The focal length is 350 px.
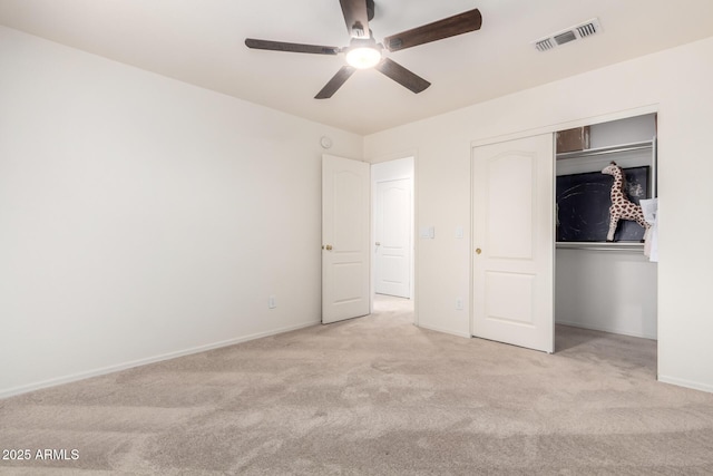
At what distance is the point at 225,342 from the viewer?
3.47 metres

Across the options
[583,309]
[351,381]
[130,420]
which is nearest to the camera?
[130,420]

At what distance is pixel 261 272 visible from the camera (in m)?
3.76

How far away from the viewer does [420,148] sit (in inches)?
165

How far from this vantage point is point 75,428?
6.48ft

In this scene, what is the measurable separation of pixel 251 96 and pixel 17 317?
8.51ft

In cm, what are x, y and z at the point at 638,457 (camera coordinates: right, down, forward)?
(141, 109, 173)

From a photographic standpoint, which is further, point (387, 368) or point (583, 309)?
point (583, 309)

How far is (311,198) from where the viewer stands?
4.26 metres

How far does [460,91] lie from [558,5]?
4.18ft

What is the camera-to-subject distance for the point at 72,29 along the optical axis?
2.37 m

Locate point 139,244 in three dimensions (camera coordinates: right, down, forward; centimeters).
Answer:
(-182, 6, 292)

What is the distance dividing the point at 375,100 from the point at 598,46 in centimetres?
188

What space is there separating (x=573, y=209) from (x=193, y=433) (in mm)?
4473

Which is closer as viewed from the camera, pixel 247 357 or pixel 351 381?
pixel 351 381

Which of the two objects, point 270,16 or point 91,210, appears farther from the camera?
point 91,210

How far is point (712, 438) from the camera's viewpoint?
1881mm

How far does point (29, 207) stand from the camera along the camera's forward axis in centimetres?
243

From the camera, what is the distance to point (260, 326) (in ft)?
12.3

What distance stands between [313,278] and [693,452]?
3.43m

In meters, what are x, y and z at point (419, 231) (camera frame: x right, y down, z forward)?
(0.76, -0.08, 4.20)

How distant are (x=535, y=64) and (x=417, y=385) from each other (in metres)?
2.70

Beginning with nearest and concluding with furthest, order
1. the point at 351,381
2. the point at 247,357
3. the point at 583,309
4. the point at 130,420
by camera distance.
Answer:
the point at 130,420 → the point at 351,381 → the point at 247,357 → the point at 583,309
